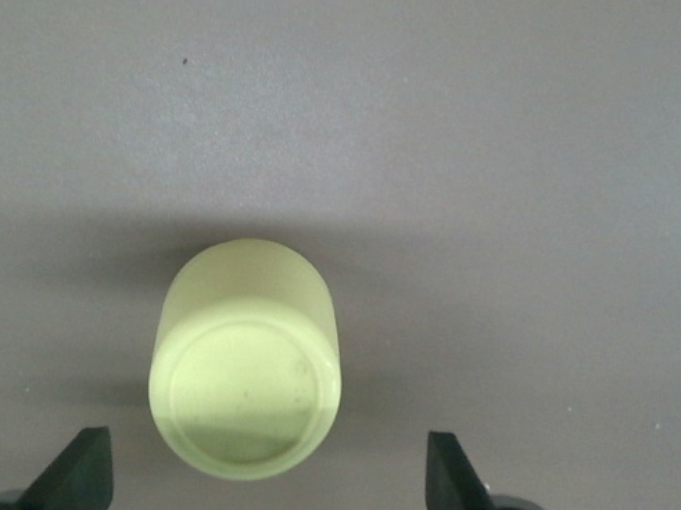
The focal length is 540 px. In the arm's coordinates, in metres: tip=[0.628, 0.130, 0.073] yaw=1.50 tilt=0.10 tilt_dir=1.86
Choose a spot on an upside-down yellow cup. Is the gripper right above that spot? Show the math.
Upside-down yellow cup: at (247, 358)
Going straight down, the gripper lands at: (274, 444)
Gap right in the image ≈ -0.007 m
Gap up in the image ≈ 0.029 m
Image right, in the arm's axes = (cos(yaw), sin(yaw)) = (cos(1.50), sin(1.50)) = (0.071, 0.997)
Image up, in the arm's axes = (-sin(yaw), cos(yaw)) = (-0.997, 0.071)
Move = gap right × image right + gap up × image up = -0.007 × (0.071, 0.997) + 0.029 × (-0.997, 0.071) = (-0.029, -0.005) m
New position = tip + move = (0.628, 0.130) + (-0.029, -0.005) = (0.599, 0.125) m
Distance to move = √((-0.029)² + (-0.005)²) = 0.029 m
Lined up (within 0.02 m)? 0.029 ≥ 0.02, so no
